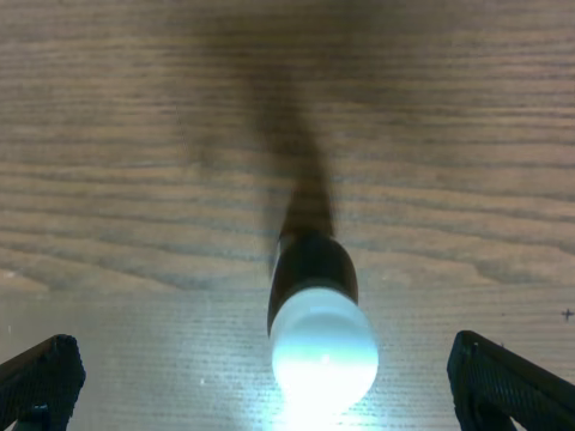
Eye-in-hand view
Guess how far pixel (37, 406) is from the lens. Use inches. 3.1 in
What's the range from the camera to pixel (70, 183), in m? 0.214 m
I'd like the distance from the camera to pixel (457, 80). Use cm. 21.2 cm
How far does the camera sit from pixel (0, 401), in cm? 6.8 cm
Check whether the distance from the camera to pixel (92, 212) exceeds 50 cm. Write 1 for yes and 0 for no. 0
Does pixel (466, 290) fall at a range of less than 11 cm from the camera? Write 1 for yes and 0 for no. 0
